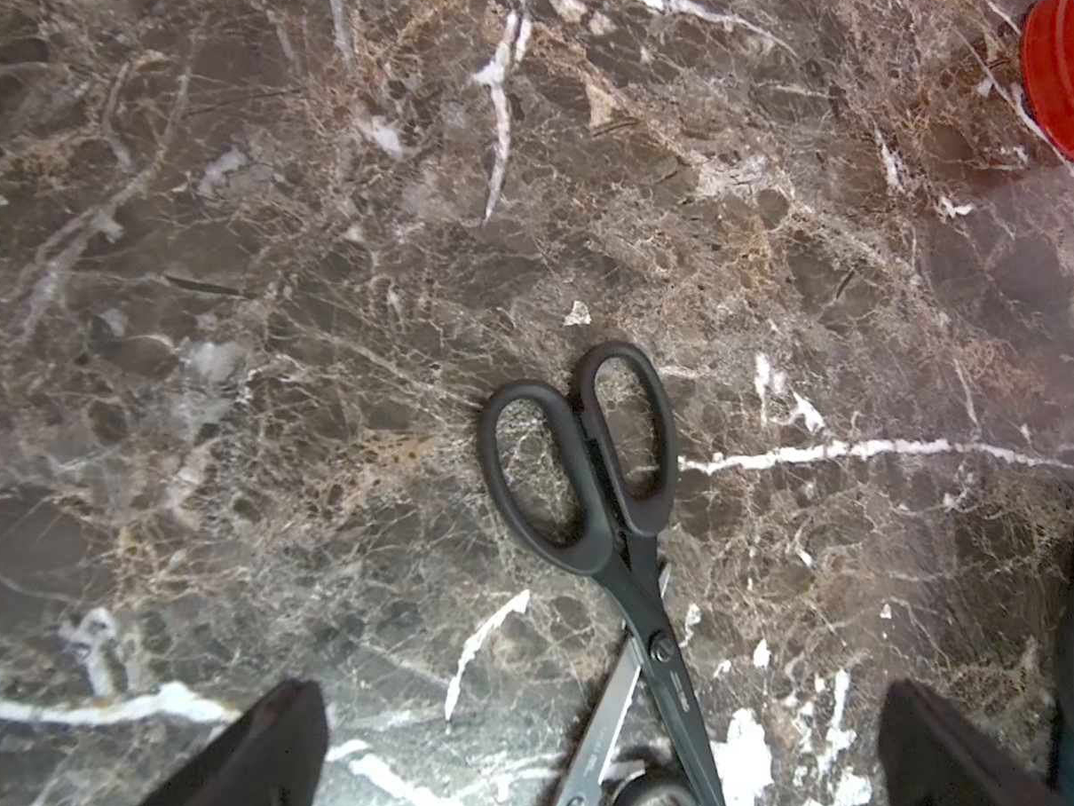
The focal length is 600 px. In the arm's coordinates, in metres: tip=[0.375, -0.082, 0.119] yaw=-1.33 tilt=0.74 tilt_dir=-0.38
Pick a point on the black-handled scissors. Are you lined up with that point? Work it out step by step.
Black-handled scissors: pixel (615, 549)
Spot straight below the gripper: (444, 583)
Gap right in the picture ≈ 0.056 m
Gap up in the picture ≈ 0.007 m
Picture right, in the arm's axes = (cos(yaw), sin(yaw)) = (cos(-1.33), sin(-1.33)) = (0.238, -0.971)
Picture up, in the arm's axes = (-sin(yaw), cos(yaw)) = (0.971, 0.238)
Move = gap right × picture right + gap up × picture up = 0.056 × (0.238, -0.971) + 0.007 × (0.971, 0.238) = (0.020, -0.053) m
Target = tip + move = (0.375, -0.082) + (0.020, -0.053) = (0.395, -0.135) m
Distance to move = √(0.020² + (-0.053)²) = 0.057 m
Lined up (within 0.02 m)? 0.057 ≥ 0.02, so no
